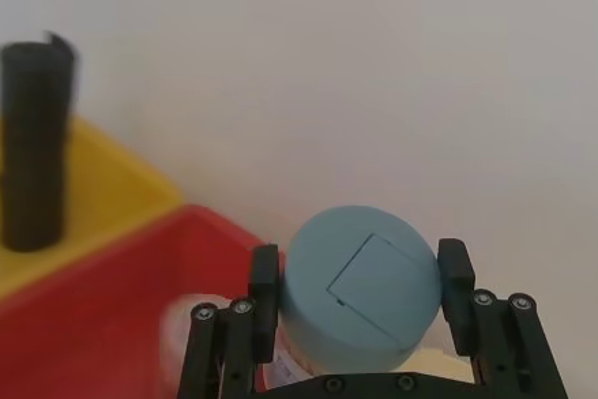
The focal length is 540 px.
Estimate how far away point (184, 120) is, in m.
0.524
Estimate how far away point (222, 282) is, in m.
0.389
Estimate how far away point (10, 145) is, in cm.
34.0
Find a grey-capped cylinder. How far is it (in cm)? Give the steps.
Pixel: (363, 274)
Opposite edges: (284, 289), (439, 289)
Apparent size = 439 − 284 = 155 px
True size ≈ 4.6 cm
Depth = focal length × true size ÷ apparent size = 540 × 4.6 ÷ 155 = 16.0 cm
